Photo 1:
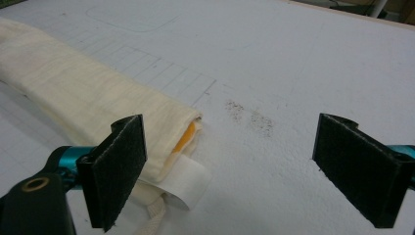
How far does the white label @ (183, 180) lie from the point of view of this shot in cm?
Approximately 14.9 cm.

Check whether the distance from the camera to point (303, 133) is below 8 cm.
No.

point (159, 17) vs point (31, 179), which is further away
Point (159, 17).

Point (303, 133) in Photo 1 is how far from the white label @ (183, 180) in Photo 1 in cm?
Approximately 10.9 cm.

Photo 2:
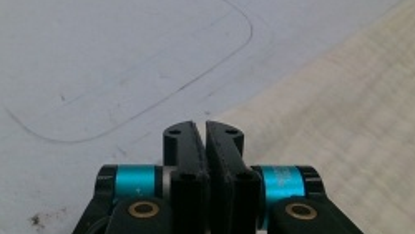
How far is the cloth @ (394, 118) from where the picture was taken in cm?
Approximately 18.7 cm.

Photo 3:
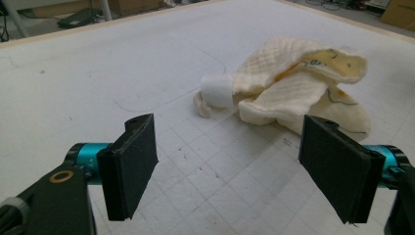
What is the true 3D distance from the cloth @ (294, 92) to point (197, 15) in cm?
Approximately 33.3 cm.

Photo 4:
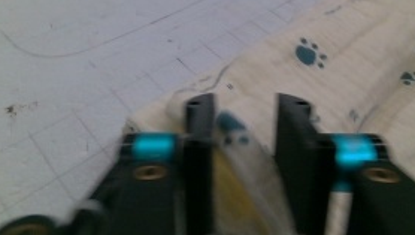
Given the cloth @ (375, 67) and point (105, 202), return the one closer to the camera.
Point (105, 202).

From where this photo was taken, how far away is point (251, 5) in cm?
Approximately 21.3 cm.

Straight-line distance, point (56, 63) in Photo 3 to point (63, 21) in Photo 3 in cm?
Approximately 206.1 cm.

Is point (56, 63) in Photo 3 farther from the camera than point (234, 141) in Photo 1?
Yes.

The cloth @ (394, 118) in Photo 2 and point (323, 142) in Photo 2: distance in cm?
Approximately 4.5 cm.

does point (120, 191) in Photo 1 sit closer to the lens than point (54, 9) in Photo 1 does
Yes.

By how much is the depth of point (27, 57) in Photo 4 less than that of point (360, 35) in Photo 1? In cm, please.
14.1 cm.

